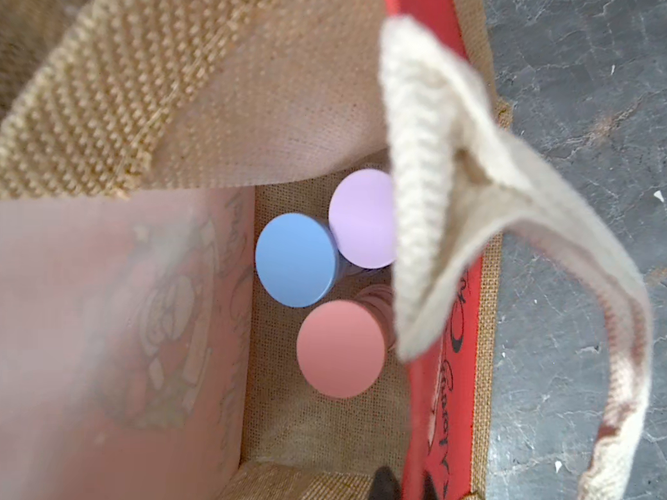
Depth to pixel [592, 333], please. approx. 27.1 centimetres
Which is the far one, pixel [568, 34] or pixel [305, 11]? pixel [568, 34]
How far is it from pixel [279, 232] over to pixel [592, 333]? approx. 22.0 centimetres
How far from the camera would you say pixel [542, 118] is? approx. 27.4 centimetres
